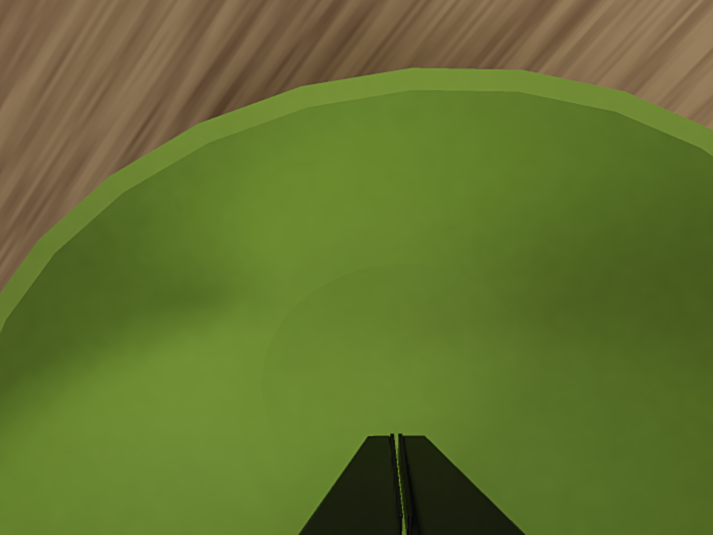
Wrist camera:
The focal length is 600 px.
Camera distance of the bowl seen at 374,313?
around 159mm
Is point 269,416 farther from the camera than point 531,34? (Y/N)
Y
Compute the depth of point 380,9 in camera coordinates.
around 133mm
